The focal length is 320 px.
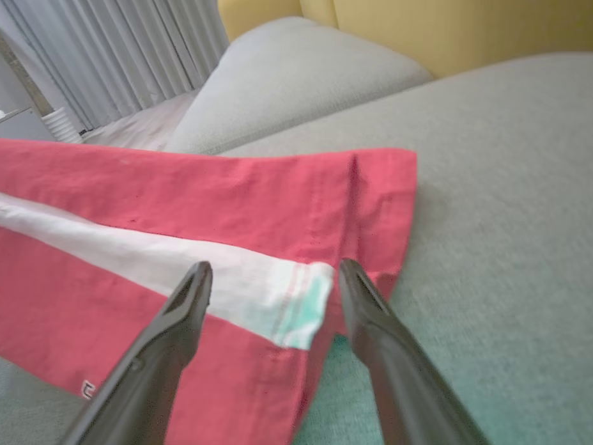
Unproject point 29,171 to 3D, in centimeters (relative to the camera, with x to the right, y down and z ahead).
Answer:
(-15.2, -3.0, 16.7)

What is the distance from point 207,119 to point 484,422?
671 mm

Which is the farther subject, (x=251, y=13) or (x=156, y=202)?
(x=251, y=13)

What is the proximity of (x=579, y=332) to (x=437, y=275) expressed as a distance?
59 millimetres

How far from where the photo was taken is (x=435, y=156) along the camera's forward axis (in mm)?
250

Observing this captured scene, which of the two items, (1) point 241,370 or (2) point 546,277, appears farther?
(2) point 546,277

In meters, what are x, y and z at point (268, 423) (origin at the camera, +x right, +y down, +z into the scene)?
(-0.011, 0.082, 0.123)

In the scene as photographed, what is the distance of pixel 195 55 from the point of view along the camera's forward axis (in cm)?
323.9

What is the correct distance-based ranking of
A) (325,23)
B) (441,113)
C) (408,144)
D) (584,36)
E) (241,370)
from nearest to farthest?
(241,370) → (408,144) → (441,113) → (584,36) → (325,23)

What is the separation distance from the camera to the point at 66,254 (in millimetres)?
156

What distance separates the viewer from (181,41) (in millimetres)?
3161

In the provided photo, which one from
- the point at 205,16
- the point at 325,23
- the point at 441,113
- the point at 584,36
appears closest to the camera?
the point at 441,113

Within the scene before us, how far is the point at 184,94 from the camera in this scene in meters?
3.360

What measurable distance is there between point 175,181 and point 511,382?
0.605ft

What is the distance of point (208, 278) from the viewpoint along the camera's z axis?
10.1 centimetres

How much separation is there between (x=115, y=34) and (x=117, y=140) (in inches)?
50.95

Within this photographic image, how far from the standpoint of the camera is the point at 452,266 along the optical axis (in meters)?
0.169

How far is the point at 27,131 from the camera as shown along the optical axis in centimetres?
229.2

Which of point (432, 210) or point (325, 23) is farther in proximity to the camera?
point (325, 23)

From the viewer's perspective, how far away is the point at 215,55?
3.259 m

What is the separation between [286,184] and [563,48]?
564 mm

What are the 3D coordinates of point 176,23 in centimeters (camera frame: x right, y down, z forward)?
(-117.2, -193.1, 307.8)

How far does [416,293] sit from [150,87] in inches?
151.65
